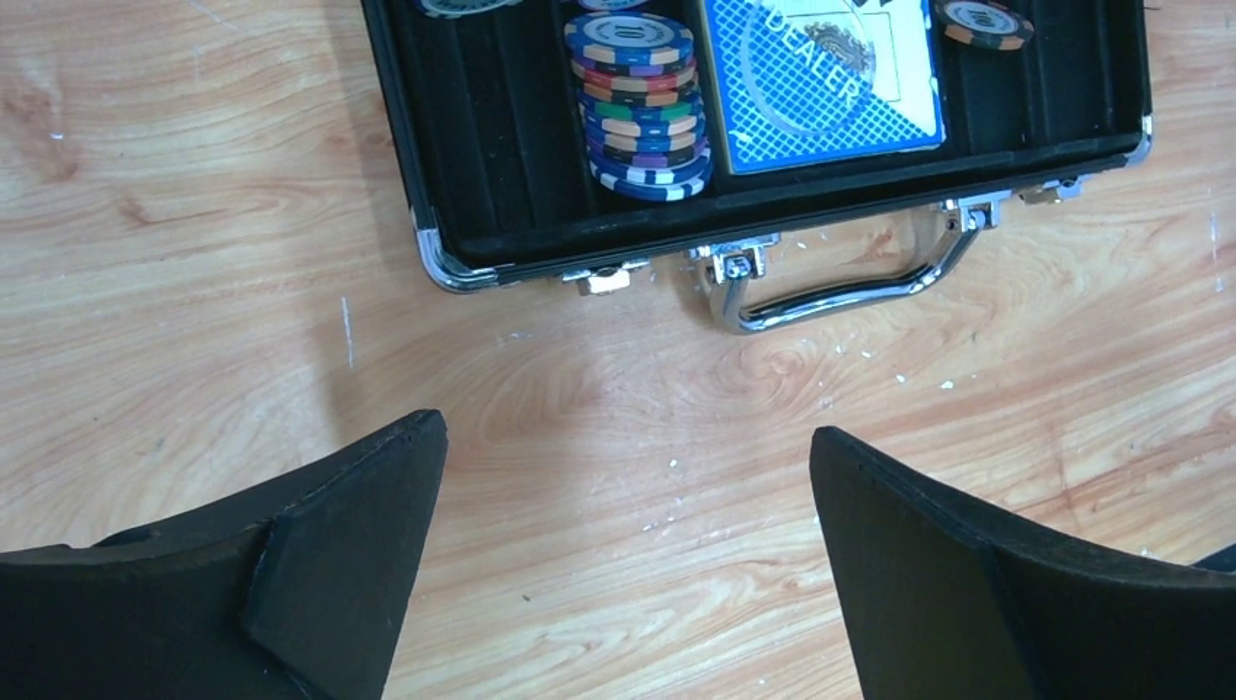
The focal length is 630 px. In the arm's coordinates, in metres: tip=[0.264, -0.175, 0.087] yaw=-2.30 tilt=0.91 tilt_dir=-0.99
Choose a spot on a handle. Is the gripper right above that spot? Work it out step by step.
Handle: pixel (971, 212)
Spot straight below the gripper: (560, 406)
Offset right in the picture ~ 0.149 m
Offset up in the picture ~ 0.074 m
Picture right, in the arm's axes = (cos(yaw), sin(yaw)) = (cos(-2.30), sin(-2.30)) = (-0.666, -0.746)
Picture up, in the arm's axes = (-sin(yaw), cos(yaw)) = (0.746, -0.666)
Move = offset right * picture right + offset up * picture up = 0.149 * (-0.666, -0.746) + 0.074 * (0.746, -0.666) = (-0.044, -0.160) m
Target = tip + move = (0.264, -0.175) + (-0.044, -0.160) = (0.220, -0.335) m
Distance to move = sqrt((-0.044)**2 + (-0.160)**2) = 0.166 m
Lined up (within 0.02 m)? 0.166 >= 0.02, so no
